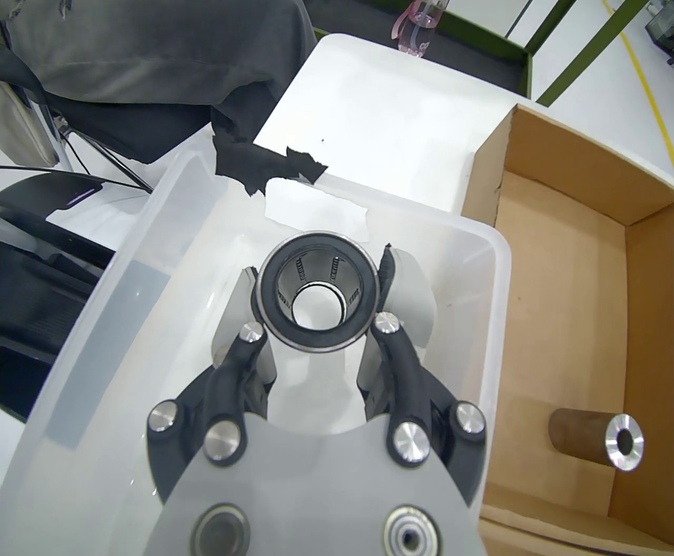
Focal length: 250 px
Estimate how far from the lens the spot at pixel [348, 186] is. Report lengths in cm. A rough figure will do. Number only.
14
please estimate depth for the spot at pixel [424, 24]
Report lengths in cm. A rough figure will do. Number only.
56
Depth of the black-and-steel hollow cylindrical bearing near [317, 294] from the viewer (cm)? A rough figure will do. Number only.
22
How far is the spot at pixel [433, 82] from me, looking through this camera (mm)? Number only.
321
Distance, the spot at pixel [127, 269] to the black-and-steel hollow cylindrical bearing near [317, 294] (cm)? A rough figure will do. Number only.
14
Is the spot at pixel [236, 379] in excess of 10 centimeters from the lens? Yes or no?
no
